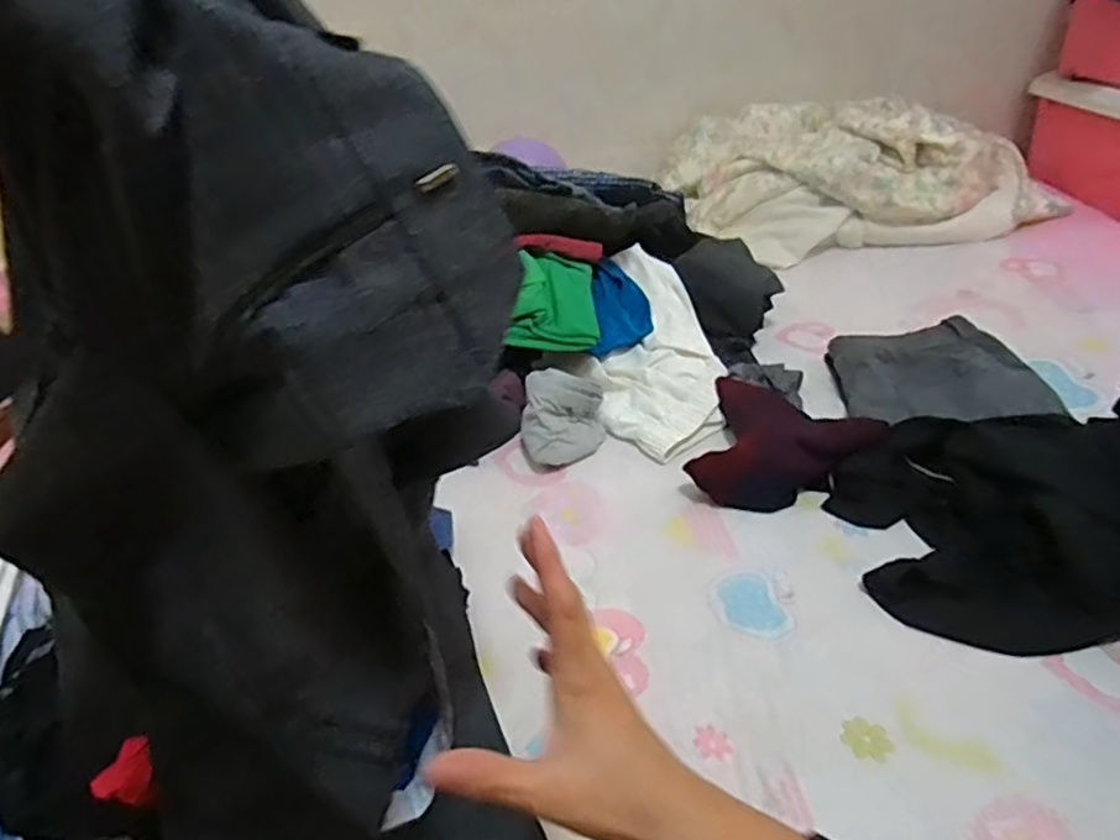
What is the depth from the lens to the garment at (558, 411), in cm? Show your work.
Edges: (558, 369), (558, 468)
Real span parallel to the image plane ≈ 12.6 cm
Span in pixels = 468 - 369 = 99 px
Focal length ≈ 720 px
Distance from the camera = focal length · real span / span in pixels = 720 · 12.6 / 99 = 91.6 cm
